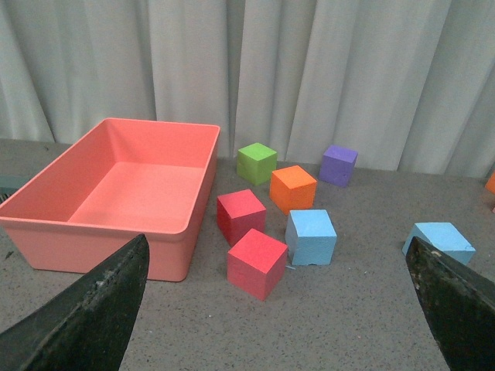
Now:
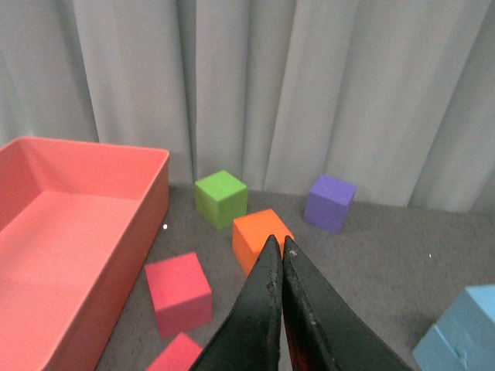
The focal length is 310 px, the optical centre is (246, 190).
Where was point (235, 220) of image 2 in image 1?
[273, 172]
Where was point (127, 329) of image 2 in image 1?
[206, 240]
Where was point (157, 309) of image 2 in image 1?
[232, 218]
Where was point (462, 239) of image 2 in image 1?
[438, 190]
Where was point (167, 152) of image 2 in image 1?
[218, 127]
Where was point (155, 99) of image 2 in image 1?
[206, 89]
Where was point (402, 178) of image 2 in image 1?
[392, 147]
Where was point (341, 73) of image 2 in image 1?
[345, 67]
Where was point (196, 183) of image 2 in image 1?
[239, 151]
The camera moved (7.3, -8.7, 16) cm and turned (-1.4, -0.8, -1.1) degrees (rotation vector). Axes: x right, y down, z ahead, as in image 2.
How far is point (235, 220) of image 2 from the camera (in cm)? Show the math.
Same point in image 1: (273, 172)
Lens distortion: small
With the camera's turn undone = (273, 172) rotated by (1.4, 0.8, 1.1) degrees = (278, 165)
Disparity in y = 165 − 220 = -55 px
Pixels from centre = 165 − 190 = -25 px
Depth = (focal length × move down − pixels from centre × move ahead) / disparity = (310 × (-8.7) − (-25) × 16) / (-55) = (-2697 − (-400)) / (-55) = -2297 / (-55) = 41.8 cm
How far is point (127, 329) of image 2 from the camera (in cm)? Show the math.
Same point in image 1: (206, 240)
Lens distortion: small
With the camera's turn undone = (206, 240) rotated by (1.4, 0.8, 1.1) degrees = (210, 231)
Disparity in y = 231 − 329 = -98 px
Pixels from centre = 231 − 190 = 41 px
Depth = (focal length × move down − pixels from centre × move ahead) / disparity = (310 × (-8.7) − 41 × 16) / (-98) = (-2697 − 656) / (-98) = -3353 / (-98) = 34.2 cm
